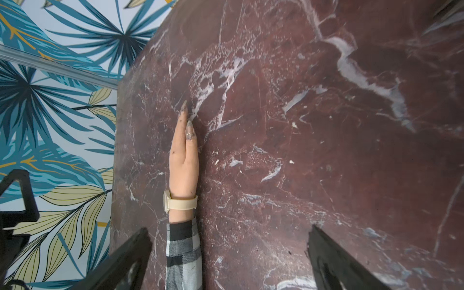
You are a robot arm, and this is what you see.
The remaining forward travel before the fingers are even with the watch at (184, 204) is 13 centimetres.
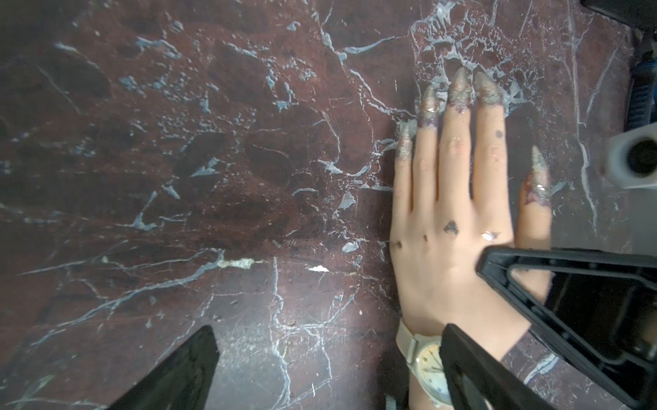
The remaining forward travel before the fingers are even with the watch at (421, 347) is 3 centimetres.
